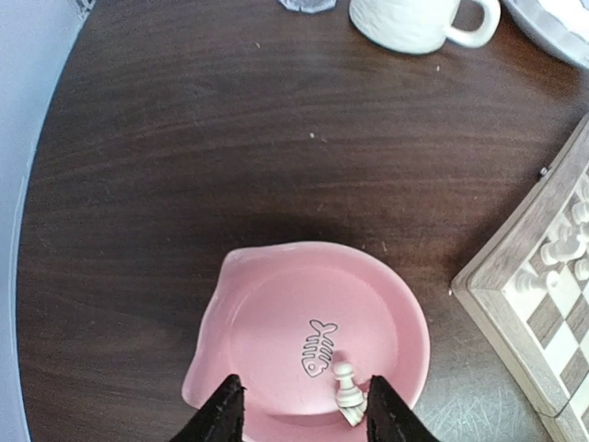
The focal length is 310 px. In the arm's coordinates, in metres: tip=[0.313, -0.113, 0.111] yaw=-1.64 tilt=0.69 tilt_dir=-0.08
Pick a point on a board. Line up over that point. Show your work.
Board: at (537, 327)
Going straight down, the gripper lands at: (304, 354)
Gap right in the image ≈ 0.164 m
Gap up in the image ≈ 0.006 m
Image right, in the arm's axes = (cos(yaw), sin(yaw)) = (cos(-1.64), sin(-1.64)) = (-0.069, -0.998)
Image up, in the arm's axes = (-sin(yaw), cos(yaw)) = (0.998, -0.069)
Move = gap right × image right + gap up × image up = 0.164 × (-0.069, -0.998) + 0.006 × (0.998, -0.069) = (-0.005, -0.164) m
Target = tip + move = (0.313, -0.113) + (-0.005, -0.164) = (0.308, -0.277) m
Length of the move = √((-0.005)² + (-0.164)²) = 0.164 m
Already lined up (within 0.02 m)? 0.164 ≥ 0.02, so no
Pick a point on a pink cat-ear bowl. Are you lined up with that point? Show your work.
Pink cat-ear bowl: at (287, 296)
Going straight down, the gripper lands at: (304, 354)
Gap right in the image ≈ -0.011 m
Gap up in the image ≈ 0.036 m
Image right, in the arm's axes = (cos(yaw), sin(yaw)) = (cos(-1.64), sin(-1.64)) = (-0.069, -0.998)
Image up, in the arm's axes = (-sin(yaw), cos(yaw)) = (0.998, -0.069)
Move = gap right × image right + gap up × image up = -0.011 × (-0.069, -0.998) + 0.036 × (0.998, -0.069) = (0.037, 0.008) m
Target = tip + move = (0.313, -0.113) + (0.037, 0.008) = (0.350, -0.105) m
Length of the move = √(0.037² + 0.008²) = 0.038 m
Lined up (within 0.02 m)? 0.038 ≥ 0.02, so no
